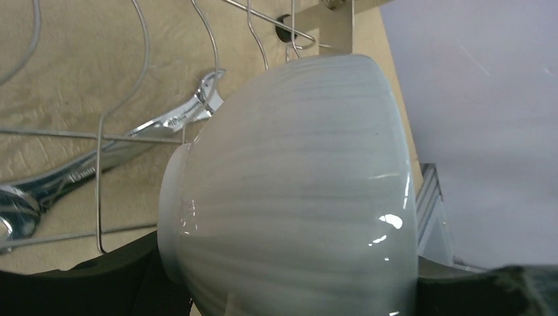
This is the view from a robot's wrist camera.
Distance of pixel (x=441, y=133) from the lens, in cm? 48.1 cm
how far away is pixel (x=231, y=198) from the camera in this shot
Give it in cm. 6.7 cm
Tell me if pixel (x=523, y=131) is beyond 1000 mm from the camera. No
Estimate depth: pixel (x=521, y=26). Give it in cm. 33.5 cm
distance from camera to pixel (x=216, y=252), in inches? 2.6 in
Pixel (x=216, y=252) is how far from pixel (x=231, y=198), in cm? 1.3 cm
